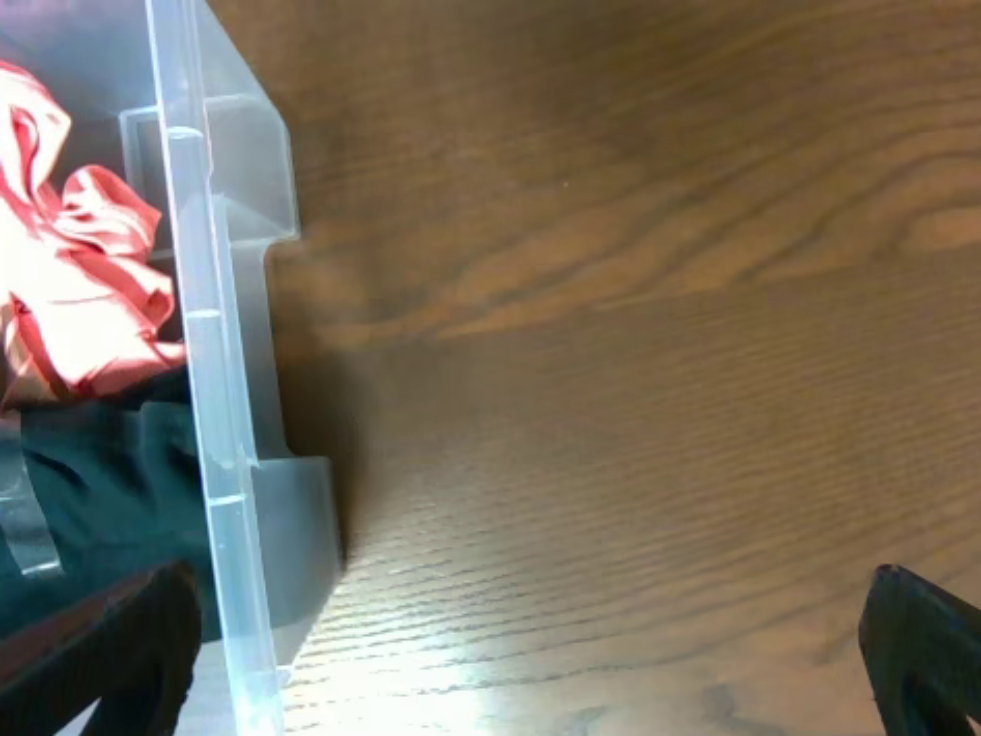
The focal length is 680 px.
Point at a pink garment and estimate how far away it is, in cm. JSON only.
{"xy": [7, 247], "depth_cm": 25.3}
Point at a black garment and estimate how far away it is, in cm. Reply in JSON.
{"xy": [108, 446], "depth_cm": 23.5}
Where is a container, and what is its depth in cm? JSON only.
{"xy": [210, 162], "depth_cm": 18.9}
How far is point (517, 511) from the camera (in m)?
0.314
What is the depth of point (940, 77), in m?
0.314
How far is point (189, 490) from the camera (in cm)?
23.4
